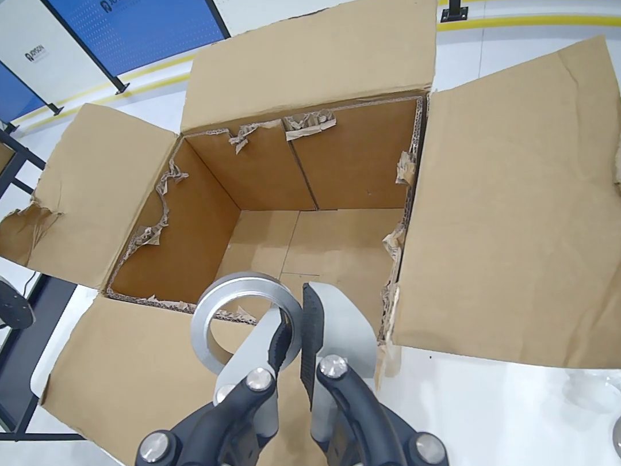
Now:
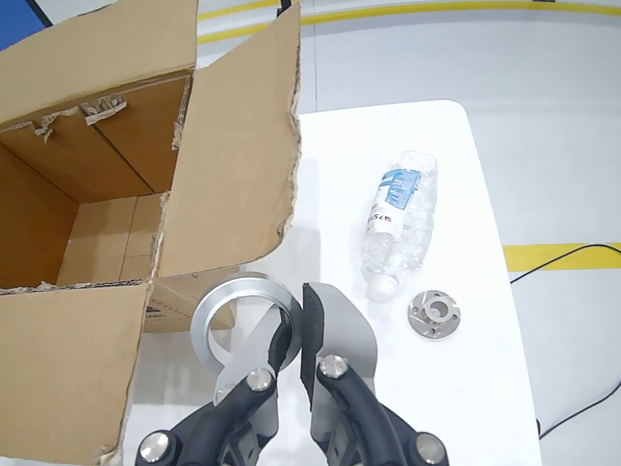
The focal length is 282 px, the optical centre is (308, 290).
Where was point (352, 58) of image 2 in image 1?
hidden
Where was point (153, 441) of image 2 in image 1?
on the gripper
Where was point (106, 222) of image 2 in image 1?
[266, 231]
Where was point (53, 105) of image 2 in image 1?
[254, 115]
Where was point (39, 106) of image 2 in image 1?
[240, 114]
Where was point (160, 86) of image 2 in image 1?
[378, 110]
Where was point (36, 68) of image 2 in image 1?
[240, 71]
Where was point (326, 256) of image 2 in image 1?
hidden
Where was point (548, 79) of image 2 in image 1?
out of view
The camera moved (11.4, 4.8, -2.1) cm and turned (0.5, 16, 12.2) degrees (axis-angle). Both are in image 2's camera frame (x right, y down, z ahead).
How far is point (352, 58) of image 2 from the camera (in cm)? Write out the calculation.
Same point in image 1: hidden, so can't triangulate
Estimated depth: about 139.6 cm
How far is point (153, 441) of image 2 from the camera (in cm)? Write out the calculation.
Same point in image 1: it moves with the camera, so can't triangulate
Estimated depth: about 7.3 cm
